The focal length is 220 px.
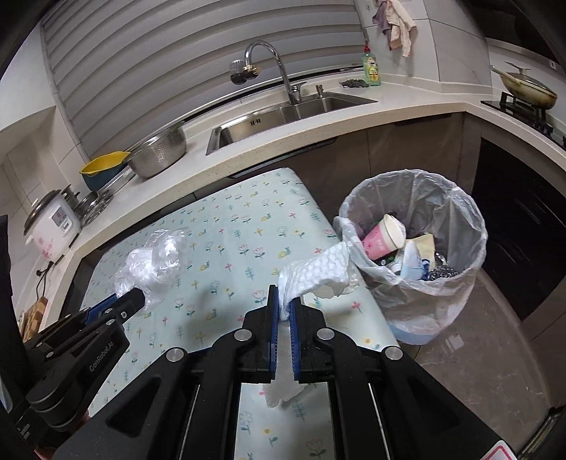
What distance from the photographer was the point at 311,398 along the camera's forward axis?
16.8 cm

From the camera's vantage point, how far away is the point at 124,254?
48.4cm

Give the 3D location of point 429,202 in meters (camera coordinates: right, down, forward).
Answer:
(0.290, -0.070, 0.365)

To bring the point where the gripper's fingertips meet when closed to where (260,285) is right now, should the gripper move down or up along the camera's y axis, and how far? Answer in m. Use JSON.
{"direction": "down", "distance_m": 0.026}

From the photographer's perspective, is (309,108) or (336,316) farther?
(309,108)

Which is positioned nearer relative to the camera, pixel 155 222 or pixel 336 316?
pixel 336 316

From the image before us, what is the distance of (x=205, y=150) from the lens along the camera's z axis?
0.625 m

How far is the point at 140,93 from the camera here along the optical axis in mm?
716

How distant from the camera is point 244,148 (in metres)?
0.513

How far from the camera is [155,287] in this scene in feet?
0.523

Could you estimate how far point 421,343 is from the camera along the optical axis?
0.882 feet

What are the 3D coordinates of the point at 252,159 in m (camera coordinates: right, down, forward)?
(-0.078, -0.190, 0.506)

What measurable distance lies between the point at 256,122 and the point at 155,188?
57.1 centimetres

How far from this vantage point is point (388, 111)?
0.493 m

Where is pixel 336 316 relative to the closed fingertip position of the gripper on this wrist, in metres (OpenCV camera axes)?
(0.056, 0.049, 0.096)

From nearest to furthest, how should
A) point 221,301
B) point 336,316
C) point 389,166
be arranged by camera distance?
point 336,316 → point 221,301 → point 389,166

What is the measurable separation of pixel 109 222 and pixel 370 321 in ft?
2.313

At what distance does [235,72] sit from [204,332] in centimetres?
78.6

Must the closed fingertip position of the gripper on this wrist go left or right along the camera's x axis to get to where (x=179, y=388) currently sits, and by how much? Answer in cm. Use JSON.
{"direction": "left", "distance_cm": 3.4}

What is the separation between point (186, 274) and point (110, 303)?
0.690 ft

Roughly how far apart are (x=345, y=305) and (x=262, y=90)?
106.0cm

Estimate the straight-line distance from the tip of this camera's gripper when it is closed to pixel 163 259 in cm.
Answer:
10.2

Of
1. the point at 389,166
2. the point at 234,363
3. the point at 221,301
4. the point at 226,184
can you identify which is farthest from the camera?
the point at 389,166

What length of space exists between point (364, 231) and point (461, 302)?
238mm

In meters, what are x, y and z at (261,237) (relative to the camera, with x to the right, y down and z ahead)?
(-0.036, -0.001, 0.355)

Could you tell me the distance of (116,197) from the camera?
0.686 m

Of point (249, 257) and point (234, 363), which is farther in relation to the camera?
point (249, 257)
